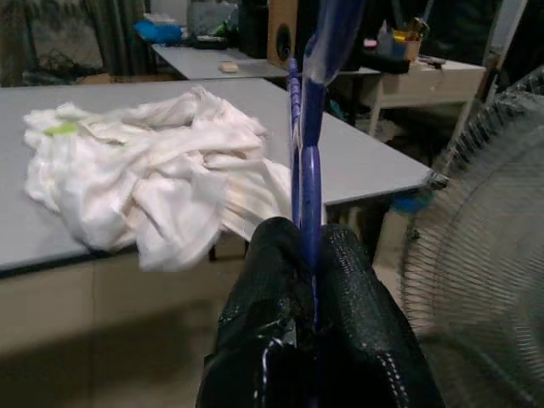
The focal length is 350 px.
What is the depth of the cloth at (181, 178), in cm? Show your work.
True span ~ 28.5 cm
Edges: (32, 197), (283, 166)
Span in pixels = sqrt((283 - 32)**2 + (197 - 166)**2) = 253 px
Distance from the camera = focal length * true span / span in pixels = 350 * 28.5 / 253 = 39.4 cm
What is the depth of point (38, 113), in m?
0.626
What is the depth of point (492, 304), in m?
0.294
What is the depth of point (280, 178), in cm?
36.9
